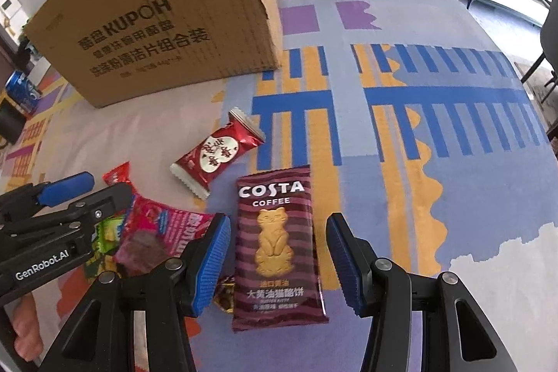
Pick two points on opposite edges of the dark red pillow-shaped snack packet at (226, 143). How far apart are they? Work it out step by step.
Real span ≈ 6.3 cm
Edges: (185, 185), (252, 119)
Apparent span = √((252 - 185)² + (185 - 119)²) = 94 px
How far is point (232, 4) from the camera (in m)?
0.130
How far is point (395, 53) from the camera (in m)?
0.181
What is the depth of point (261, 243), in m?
0.116
